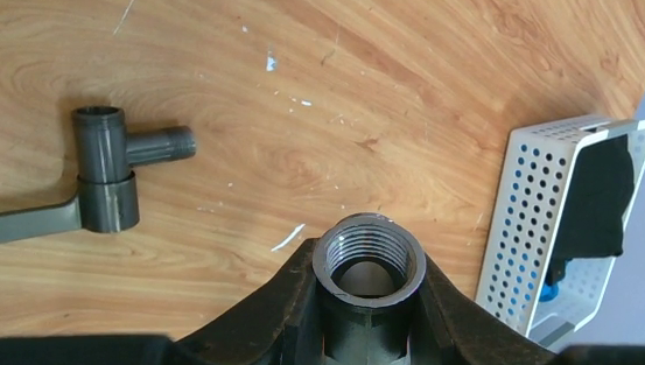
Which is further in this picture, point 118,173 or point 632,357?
point 118,173

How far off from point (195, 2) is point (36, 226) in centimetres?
14.8

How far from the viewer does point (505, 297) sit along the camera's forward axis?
57.0 cm

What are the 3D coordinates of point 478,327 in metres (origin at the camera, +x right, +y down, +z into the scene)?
(0.027, 0.025, 0.085)

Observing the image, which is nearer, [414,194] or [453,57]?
[453,57]

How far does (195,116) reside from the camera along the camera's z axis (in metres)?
0.32

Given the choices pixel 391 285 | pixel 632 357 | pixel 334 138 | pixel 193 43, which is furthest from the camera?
pixel 334 138

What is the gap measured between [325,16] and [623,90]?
53.7 cm

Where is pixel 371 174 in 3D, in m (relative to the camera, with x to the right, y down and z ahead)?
(0.043, -0.007, 0.431)

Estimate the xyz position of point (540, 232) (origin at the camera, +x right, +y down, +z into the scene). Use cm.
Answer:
(23.3, 5.3, 51.5)

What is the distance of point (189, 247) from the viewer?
0.35m

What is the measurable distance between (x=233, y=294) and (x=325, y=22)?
0.21 meters

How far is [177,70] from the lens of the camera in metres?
0.30

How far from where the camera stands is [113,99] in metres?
0.29

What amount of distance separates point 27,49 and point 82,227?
9.4 cm

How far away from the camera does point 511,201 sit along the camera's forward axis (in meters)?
0.54

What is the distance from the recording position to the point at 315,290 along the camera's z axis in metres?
0.11

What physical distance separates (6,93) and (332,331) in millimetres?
221

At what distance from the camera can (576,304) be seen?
678mm

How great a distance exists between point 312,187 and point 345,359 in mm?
267

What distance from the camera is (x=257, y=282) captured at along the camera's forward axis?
39.6cm

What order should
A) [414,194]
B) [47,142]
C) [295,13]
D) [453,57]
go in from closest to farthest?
[47,142], [295,13], [453,57], [414,194]

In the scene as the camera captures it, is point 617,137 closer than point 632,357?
No
